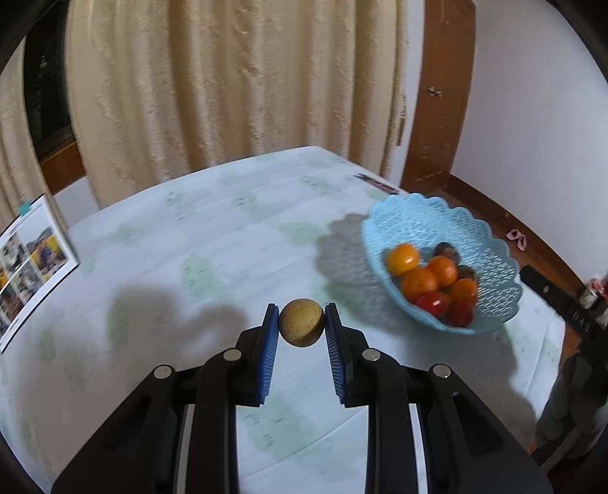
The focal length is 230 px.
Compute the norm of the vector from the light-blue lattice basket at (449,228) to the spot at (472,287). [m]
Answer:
Estimated: 0.120 metres.
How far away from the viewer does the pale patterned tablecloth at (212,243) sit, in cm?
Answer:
The pale patterned tablecloth at (212,243) sits about 30.4 centimetres away.
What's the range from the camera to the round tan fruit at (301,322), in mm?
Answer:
Around 110 millimetres.
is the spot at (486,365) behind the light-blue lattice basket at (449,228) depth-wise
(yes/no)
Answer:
no
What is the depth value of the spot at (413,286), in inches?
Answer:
Somewhere near 8.6 inches.
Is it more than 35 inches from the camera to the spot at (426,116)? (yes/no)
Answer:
yes
